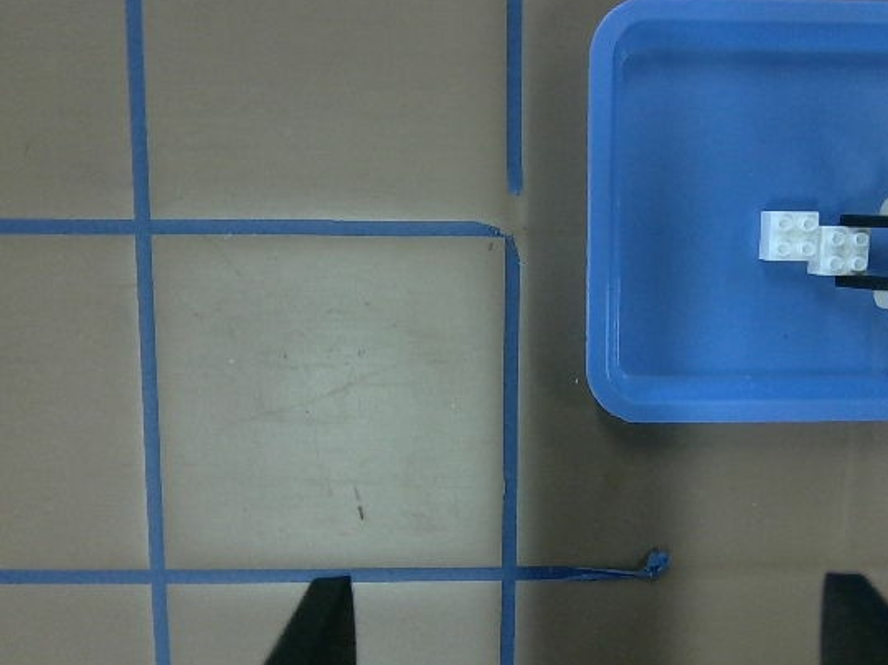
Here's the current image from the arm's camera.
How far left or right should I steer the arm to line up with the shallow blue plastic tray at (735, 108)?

118 mm to the right to line up with the shallow blue plastic tray at (735, 108).

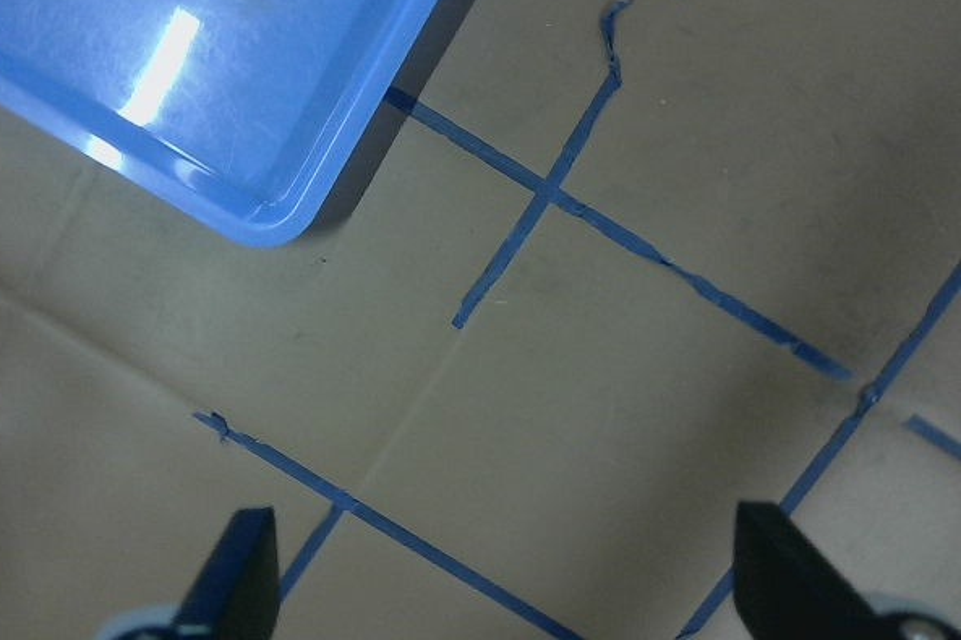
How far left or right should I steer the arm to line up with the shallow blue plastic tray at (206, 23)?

157 mm to the left to line up with the shallow blue plastic tray at (206, 23).

